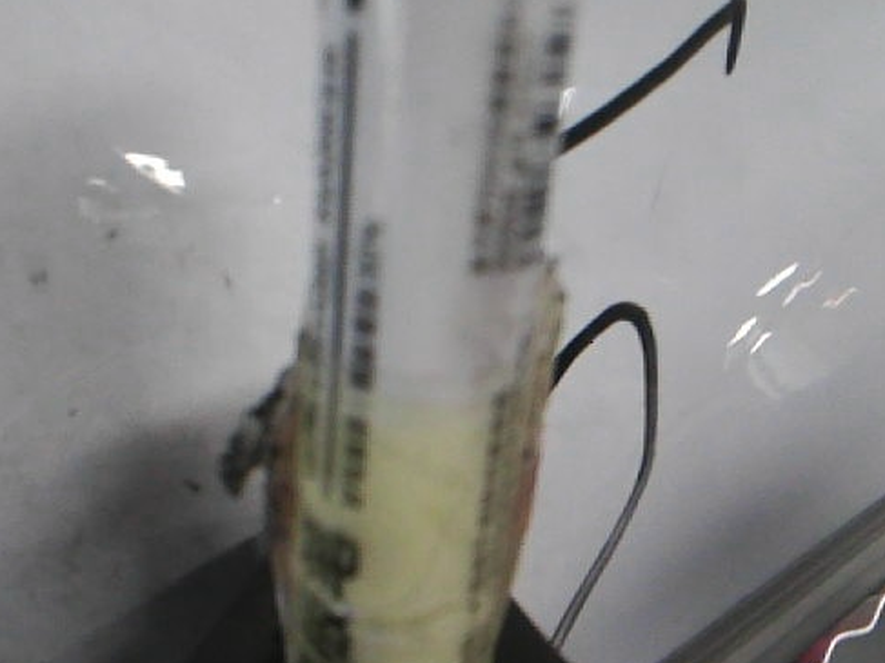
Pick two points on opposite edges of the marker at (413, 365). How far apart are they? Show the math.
Actual size ≈ 1.7 cm
Endpoints: (298, 357), (547, 376)
Size in the image = √((547 − 298)² + (376 − 357)²) = 250 px
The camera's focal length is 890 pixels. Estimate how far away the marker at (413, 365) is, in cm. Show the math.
Distance from the camera = focal length × actual size / size in the image = 890 × 1.7 / 250 = 6.1 cm
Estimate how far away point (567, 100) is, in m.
0.131
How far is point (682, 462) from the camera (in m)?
0.173
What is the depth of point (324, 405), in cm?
6.2
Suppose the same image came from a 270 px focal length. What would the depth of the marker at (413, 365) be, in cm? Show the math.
Distance from the camera = focal length × actual size / size in the image = 270 × 1.7 / 250 = 1.8 cm
